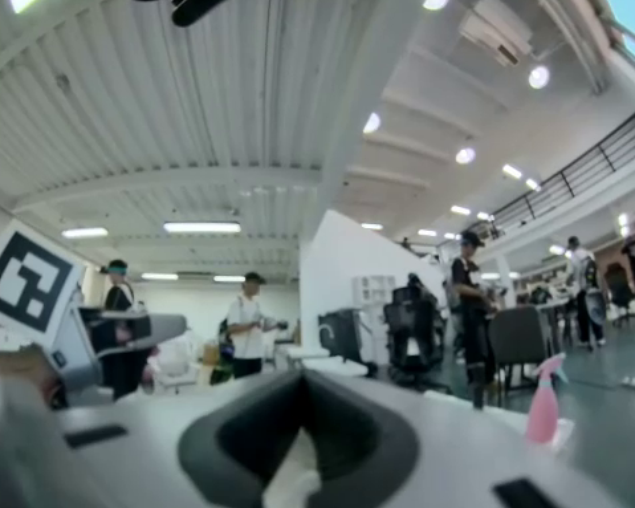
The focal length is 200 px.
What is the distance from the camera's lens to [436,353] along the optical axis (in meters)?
1.625

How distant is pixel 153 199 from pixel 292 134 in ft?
7.526

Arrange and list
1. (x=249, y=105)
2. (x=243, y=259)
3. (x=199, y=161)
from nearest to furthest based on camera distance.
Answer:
(x=249, y=105), (x=199, y=161), (x=243, y=259)

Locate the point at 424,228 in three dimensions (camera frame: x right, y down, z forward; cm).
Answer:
(484.5, -118.9, 849.0)

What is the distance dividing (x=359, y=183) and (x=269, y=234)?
5.259 meters

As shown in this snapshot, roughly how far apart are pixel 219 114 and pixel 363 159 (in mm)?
6072

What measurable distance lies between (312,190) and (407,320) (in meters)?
1.983

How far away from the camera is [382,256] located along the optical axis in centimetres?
508.5

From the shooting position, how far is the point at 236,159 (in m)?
2.064

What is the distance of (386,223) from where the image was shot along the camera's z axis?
1021.7 centimetres

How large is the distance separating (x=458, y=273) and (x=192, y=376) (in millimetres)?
3413

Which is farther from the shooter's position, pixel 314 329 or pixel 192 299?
pixel 192 299

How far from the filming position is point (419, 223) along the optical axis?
330.31 inches

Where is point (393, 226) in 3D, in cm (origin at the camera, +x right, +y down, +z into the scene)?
(389.0, -146.4, 999.8)

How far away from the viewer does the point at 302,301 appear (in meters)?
3.391

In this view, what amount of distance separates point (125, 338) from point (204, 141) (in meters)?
2.281

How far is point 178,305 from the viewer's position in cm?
547.6

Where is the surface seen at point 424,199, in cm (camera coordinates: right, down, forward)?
(468.4, -242.0, 813.2)

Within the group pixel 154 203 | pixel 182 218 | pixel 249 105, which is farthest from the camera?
pixel 182 218

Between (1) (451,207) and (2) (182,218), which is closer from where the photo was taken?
(2) (182,218)

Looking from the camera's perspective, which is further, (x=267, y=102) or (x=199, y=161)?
(x=199, y=161)

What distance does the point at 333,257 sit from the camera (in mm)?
4557

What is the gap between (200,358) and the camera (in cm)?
508.2
